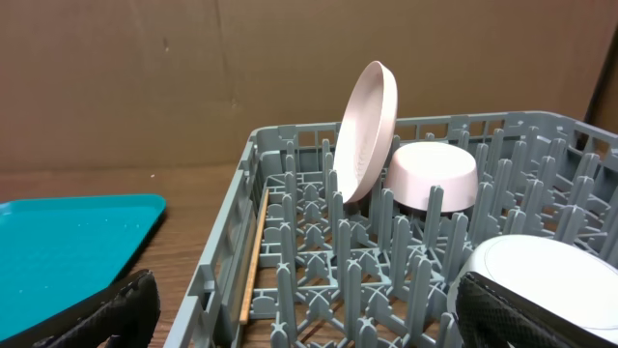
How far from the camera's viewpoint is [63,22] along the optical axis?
532 mm

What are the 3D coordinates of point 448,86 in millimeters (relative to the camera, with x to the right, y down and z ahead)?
(261, -158, 572)

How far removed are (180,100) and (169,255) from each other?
1.046 ft

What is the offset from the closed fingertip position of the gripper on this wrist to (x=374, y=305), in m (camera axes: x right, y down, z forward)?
(0.061, 0.084, 0.184)

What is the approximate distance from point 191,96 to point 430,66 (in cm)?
44.0

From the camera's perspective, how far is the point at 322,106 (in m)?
0.593

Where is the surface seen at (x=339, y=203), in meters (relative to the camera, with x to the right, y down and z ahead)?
(0.038, 0.035, 0.356)

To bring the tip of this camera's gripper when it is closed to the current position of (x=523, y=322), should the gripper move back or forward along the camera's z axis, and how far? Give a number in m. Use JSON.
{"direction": "back", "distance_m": 0.028}

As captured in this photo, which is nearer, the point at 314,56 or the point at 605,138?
the point at 605,138

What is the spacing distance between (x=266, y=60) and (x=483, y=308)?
54.2cm

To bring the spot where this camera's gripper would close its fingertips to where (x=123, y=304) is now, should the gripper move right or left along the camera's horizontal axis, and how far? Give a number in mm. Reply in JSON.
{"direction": "left", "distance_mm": 46}

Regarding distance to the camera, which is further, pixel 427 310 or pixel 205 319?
pixel 427 310

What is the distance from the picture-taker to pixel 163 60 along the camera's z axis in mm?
557

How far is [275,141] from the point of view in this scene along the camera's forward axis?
514 millimetres

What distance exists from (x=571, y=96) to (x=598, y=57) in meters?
0.070

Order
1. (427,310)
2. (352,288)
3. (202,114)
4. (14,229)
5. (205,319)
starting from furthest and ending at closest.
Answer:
(202,114) → (14,229) → (427,310) → (352,288) → (205,319)

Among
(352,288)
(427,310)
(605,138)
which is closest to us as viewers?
(352,288)

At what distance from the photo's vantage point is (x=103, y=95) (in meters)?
0.589

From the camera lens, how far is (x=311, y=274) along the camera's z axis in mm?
326

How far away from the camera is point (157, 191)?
0.548 meters

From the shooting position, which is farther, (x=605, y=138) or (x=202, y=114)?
(x=202, y=114)

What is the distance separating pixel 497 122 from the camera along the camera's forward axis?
50.7 cm

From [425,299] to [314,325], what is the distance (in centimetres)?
10.4

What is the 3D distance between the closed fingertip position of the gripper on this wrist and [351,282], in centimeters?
15.0

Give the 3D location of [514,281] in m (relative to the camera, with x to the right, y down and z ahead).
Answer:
(0.135, 0.071, 0.202)

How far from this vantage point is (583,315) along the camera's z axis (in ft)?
0.582

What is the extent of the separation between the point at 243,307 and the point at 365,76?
0.315 metres
